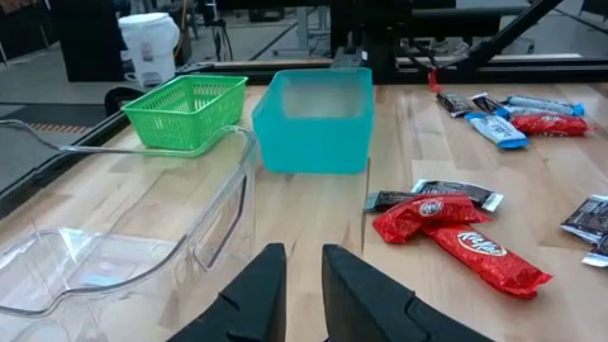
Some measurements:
approx. length of the red candy bar near (500, 267) (mm):
80
which farther the red candy bar near (500, 267) vs the teal bin near (304, 141):
teal bin
the red candy bar near (500, 267) to the teal bin near (304, 141) dist (mm):
214
